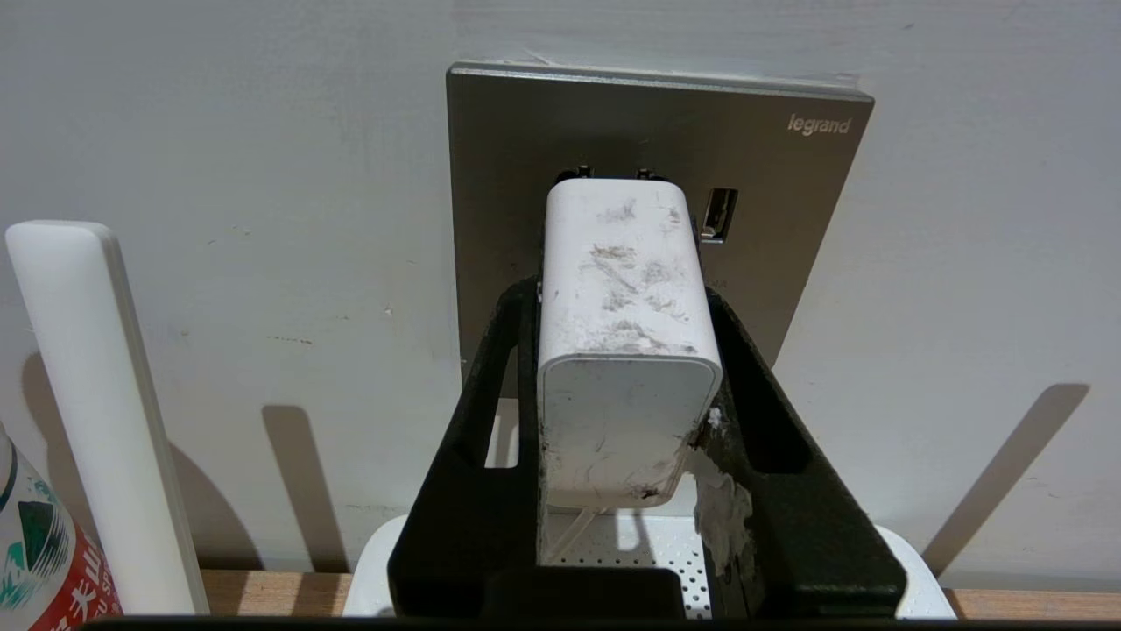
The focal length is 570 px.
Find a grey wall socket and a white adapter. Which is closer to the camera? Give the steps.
Grey wall socket: at (788, 210), depth ≈ 12.6 cm
White adapter: at (625, 255), depth ≈ 10.4 cm
Depths: 10.4 < 12.6
Closer: white adapter
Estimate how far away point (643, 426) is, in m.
0.107
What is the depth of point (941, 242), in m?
0.140
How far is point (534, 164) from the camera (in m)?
0.120
